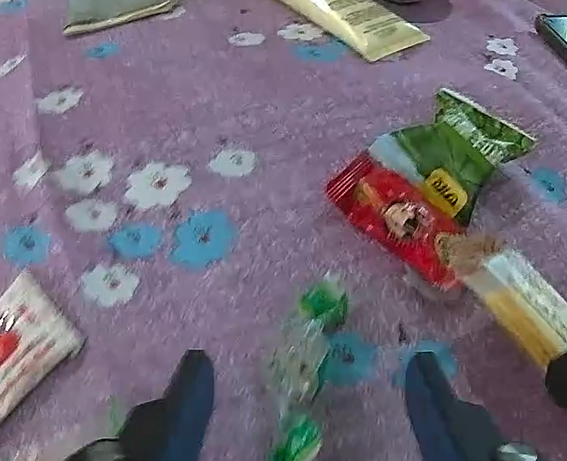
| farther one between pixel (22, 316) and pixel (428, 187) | pixel (428, 187) |
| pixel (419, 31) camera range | 266mm |
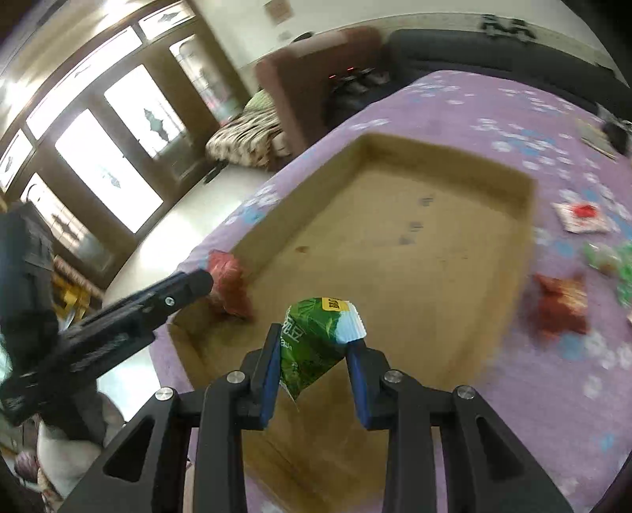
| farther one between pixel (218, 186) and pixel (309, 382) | pixel (218, 186) |
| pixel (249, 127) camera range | 1798mm |
